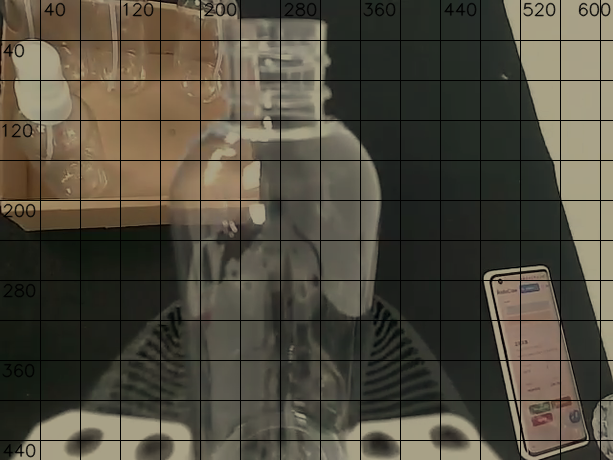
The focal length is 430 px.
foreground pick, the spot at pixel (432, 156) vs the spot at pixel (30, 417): The spot at pixel (30, 417)
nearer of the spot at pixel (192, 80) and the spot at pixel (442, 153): The spot at pixel (192, 80)
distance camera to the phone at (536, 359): 39.7 centimetres
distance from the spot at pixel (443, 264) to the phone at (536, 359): 12.3 centimetres
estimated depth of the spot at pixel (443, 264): 39.1 centimetres
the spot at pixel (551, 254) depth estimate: 43.4 centimetres
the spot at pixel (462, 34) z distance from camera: 44.9 centimetres
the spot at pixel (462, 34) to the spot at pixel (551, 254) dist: 24.0 centimetres
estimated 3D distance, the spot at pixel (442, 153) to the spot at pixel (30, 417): 38.6 centimetres
